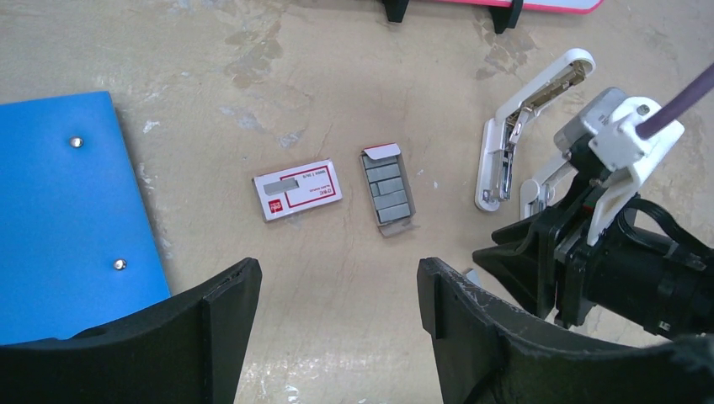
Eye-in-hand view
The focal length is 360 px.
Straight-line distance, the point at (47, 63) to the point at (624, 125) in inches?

14.5 inches

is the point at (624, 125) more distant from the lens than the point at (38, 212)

No

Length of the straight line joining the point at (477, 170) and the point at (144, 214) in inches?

12.6 inches

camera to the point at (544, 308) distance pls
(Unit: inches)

10.4 inches

